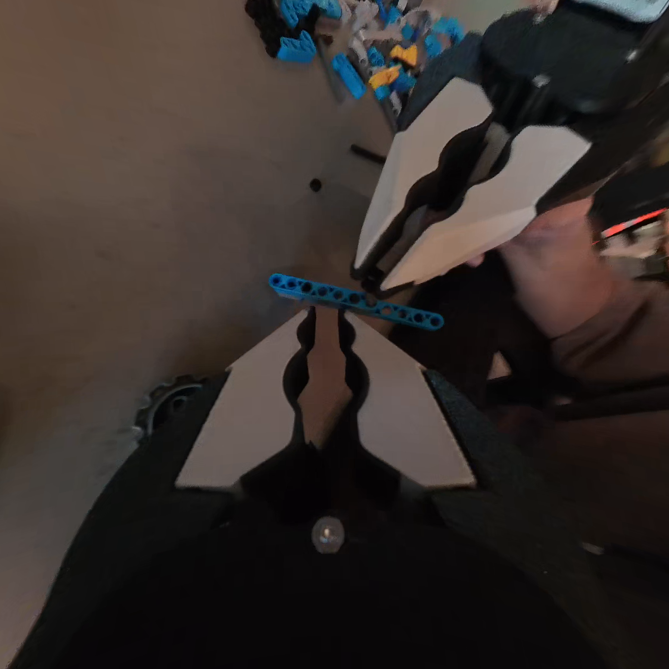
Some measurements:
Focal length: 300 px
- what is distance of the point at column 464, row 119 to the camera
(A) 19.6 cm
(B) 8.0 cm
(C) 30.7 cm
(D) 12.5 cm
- (D) 12.5 cm
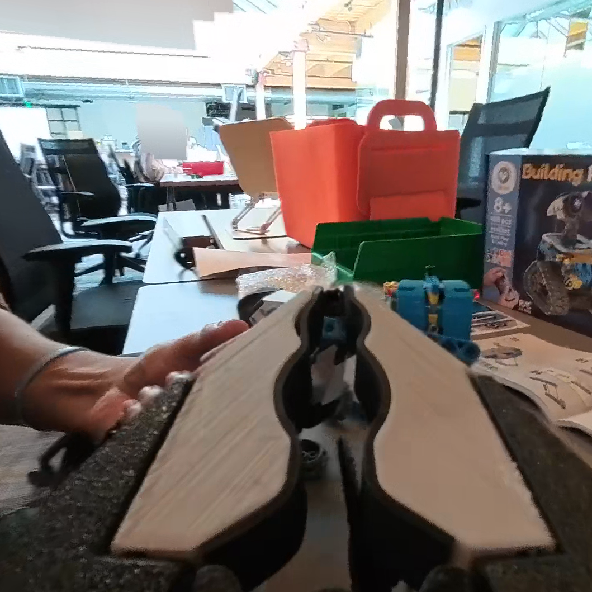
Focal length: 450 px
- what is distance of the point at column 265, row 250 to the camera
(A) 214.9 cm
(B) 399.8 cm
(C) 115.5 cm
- (C) 115.5 cm
